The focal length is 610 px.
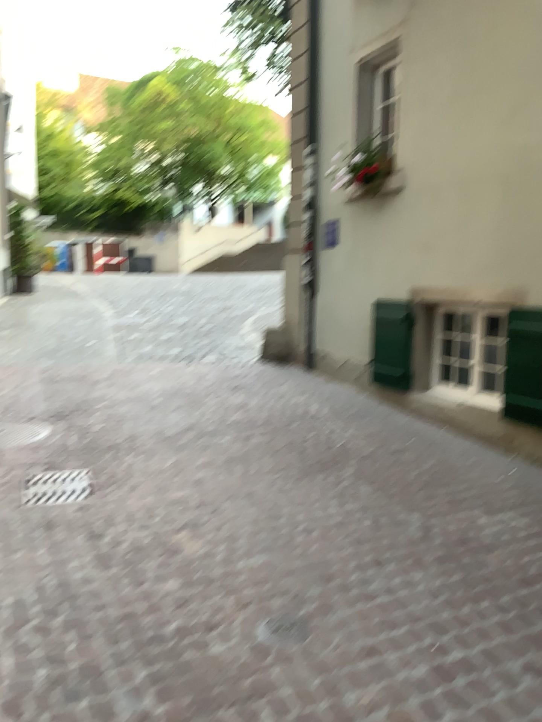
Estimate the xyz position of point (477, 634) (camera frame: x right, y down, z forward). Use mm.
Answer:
(809, 1089, 2391)

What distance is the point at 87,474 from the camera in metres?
4.01

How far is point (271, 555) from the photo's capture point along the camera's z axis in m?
2.98

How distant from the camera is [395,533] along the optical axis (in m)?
3.25

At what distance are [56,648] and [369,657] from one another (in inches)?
45.7

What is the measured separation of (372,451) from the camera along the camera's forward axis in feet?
14.9

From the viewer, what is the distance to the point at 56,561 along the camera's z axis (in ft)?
9.42

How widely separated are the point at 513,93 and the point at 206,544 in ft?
12.0

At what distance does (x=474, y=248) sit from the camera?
15.5 ft

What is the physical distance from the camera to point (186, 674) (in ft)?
7.01

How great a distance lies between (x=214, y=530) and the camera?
3.24 metres

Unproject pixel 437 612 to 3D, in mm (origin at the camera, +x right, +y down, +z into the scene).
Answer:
(691, 1059, 2531)

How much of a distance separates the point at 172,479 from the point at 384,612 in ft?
5.97

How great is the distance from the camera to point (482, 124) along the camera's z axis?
4531mm

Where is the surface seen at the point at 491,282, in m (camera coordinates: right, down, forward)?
(1.68, -0.59, 4.63)

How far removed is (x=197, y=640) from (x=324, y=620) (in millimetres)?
520

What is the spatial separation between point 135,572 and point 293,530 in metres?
0.88
